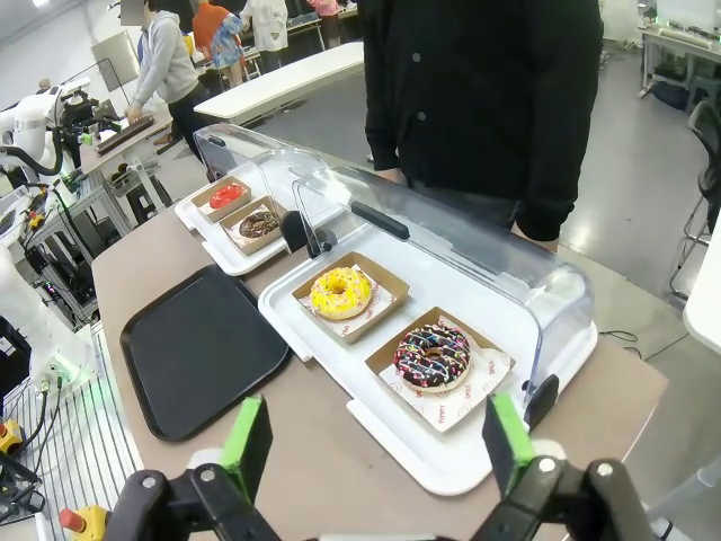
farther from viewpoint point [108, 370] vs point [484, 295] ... point [108, 370]
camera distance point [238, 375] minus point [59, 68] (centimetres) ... -305.0
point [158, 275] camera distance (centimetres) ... 83.7
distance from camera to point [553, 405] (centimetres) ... 41.4
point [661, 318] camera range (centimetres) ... 130.4
